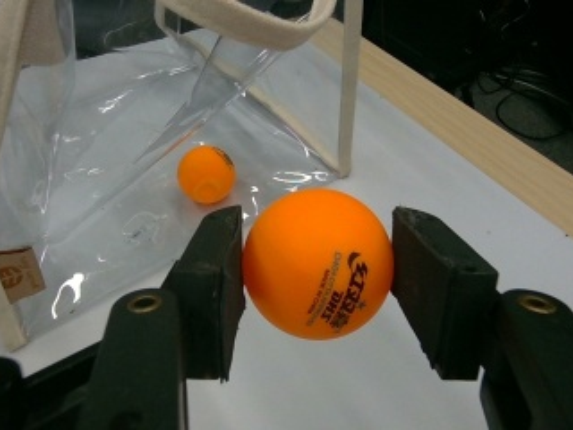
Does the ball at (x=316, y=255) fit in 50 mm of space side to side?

Yes

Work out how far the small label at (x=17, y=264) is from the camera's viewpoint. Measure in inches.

7.7 in

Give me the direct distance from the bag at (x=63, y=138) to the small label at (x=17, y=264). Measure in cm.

15.6 cm

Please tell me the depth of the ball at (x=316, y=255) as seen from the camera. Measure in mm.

79 mm

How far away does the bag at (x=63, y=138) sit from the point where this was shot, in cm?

31.5 cm

